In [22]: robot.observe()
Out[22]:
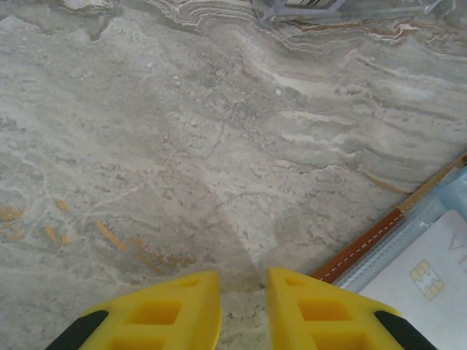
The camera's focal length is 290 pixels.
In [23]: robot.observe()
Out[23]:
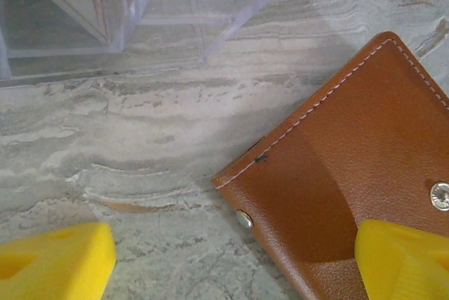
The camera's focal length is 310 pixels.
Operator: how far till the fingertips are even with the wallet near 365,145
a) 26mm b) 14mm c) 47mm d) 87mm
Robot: b) 14mm
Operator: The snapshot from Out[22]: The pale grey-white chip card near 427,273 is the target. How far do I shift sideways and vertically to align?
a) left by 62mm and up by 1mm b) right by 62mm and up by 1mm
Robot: b) right by 62mm and up by 1mm
